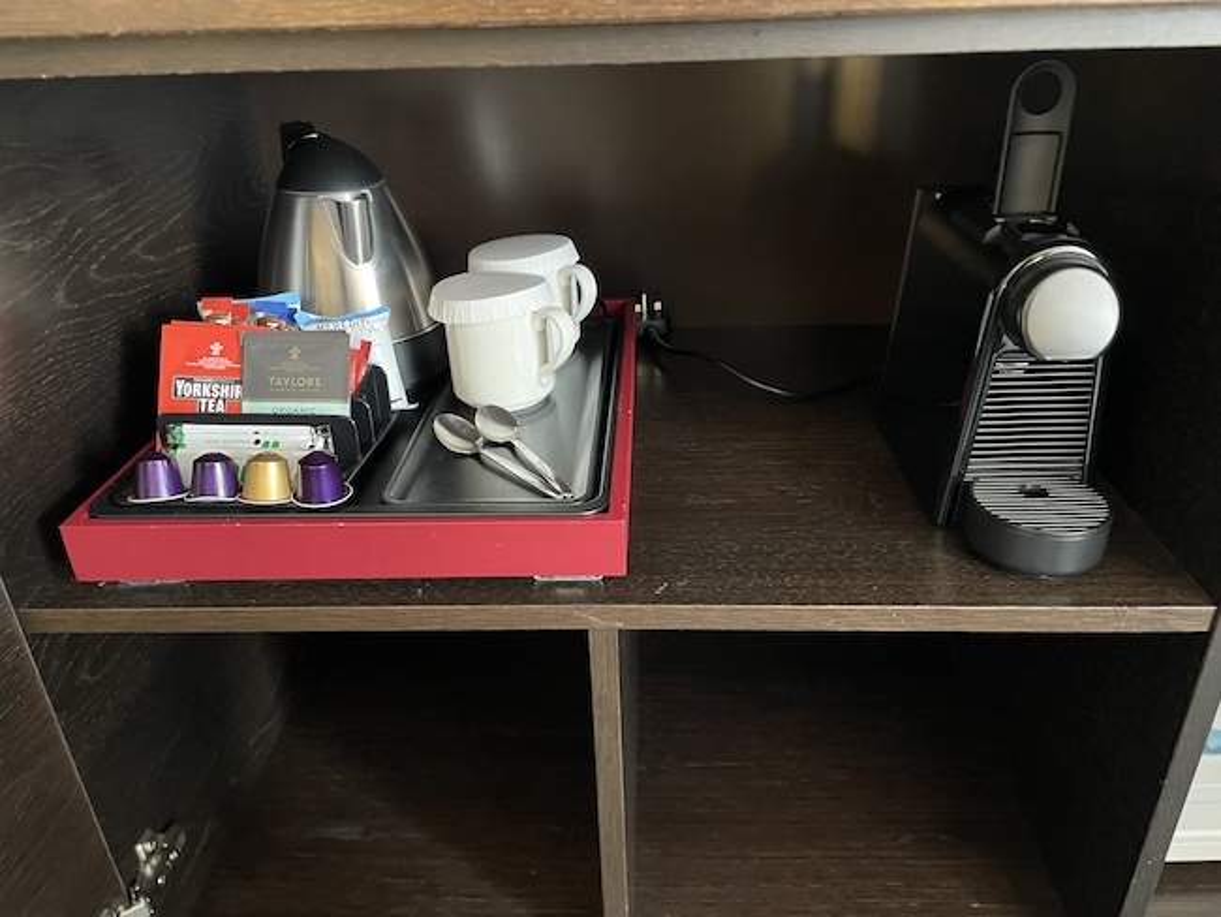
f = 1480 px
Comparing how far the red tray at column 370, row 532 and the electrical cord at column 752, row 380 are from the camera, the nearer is the red tray.
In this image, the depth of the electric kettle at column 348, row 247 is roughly 1120 millimeters.
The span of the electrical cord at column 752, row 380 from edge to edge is 7 millimeters.
